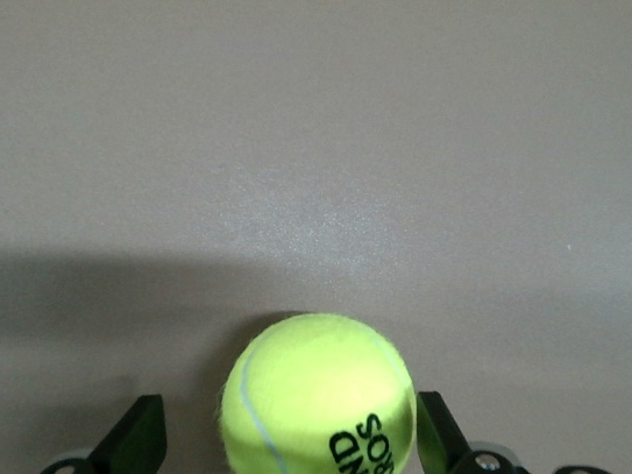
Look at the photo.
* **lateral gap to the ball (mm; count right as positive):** +10
